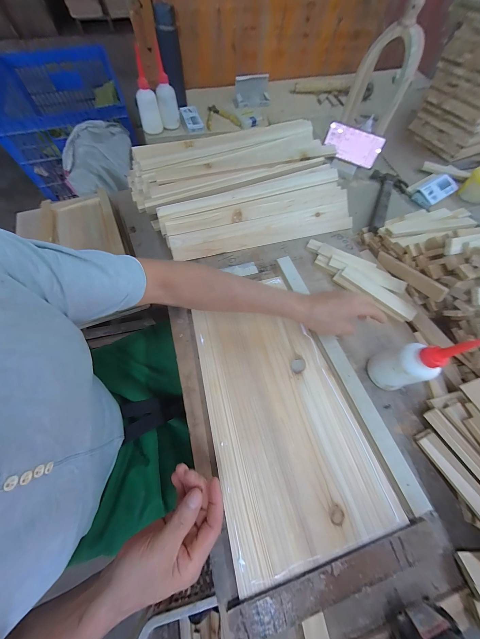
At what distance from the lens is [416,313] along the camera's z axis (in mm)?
424

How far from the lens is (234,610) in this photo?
0.837ft

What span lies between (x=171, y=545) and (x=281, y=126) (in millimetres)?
829

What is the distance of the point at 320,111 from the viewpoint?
2.639ft

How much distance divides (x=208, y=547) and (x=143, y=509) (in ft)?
0.590

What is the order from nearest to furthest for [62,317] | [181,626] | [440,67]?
1. [62,317]
2. [440,67]
3. [181,626]

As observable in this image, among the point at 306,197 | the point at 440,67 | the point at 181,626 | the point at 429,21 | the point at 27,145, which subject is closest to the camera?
the point at 306,197

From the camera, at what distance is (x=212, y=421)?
0.348 meters

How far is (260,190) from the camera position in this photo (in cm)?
51.1

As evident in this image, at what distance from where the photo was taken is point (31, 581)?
0.189 m

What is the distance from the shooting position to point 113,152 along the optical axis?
3.234 ft

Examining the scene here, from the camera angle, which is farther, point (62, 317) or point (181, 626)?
point (181, 626)

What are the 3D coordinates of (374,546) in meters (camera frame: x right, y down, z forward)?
(0.174, 0.295, 0.283)

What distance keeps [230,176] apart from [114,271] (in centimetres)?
40.7

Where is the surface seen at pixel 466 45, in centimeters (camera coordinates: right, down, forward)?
(58.0, -70.3, 56.1)

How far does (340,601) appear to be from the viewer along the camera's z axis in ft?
0.862

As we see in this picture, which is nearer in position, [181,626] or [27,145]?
[181,626]

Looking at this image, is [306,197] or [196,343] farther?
[306,197]

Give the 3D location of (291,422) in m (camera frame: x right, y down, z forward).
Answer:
(0.081, 0.162, 0.344)

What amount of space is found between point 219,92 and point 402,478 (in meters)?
1.312

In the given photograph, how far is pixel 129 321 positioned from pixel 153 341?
0.464 metres

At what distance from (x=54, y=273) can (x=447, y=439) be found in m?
0.551

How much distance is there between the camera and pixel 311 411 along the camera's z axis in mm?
350
